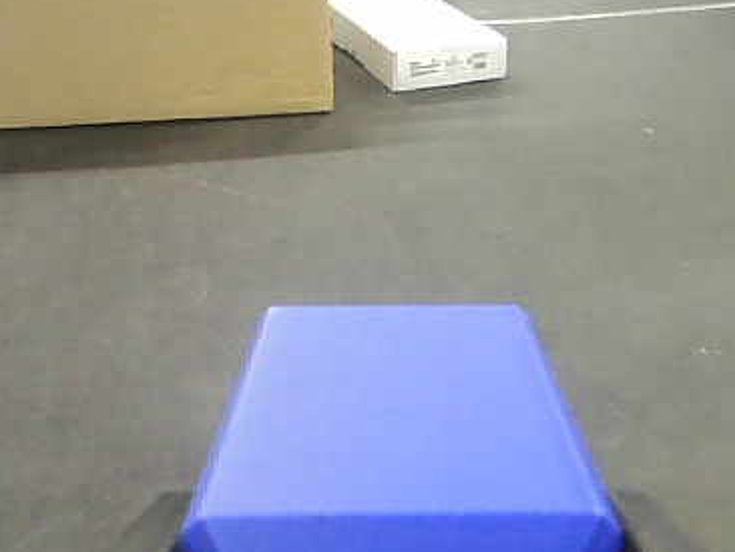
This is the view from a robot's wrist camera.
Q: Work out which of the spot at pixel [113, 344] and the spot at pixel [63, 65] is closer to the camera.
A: The spot at pixel [113, 344].
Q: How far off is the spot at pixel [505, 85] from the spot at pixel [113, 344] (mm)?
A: 629 mm.
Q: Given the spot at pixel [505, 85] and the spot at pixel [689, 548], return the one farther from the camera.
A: The spot at pixel [505, 85].
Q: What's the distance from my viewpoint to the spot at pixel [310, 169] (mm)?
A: 903 mm.
